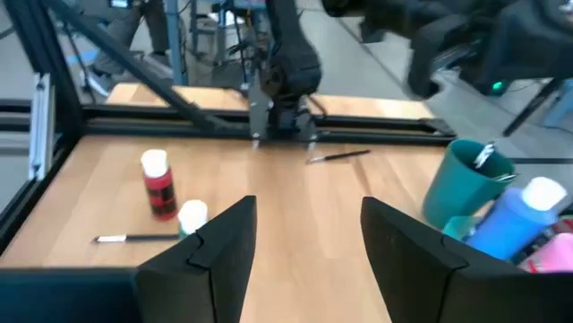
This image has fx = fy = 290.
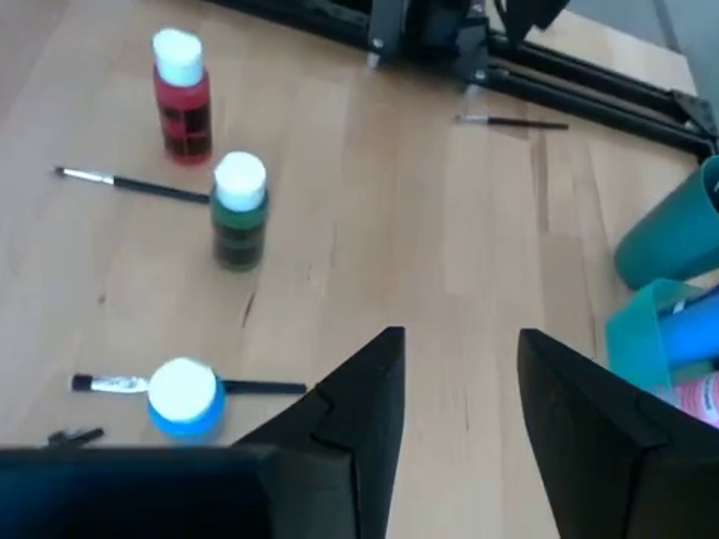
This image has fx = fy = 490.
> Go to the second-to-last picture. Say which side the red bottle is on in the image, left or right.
Left.
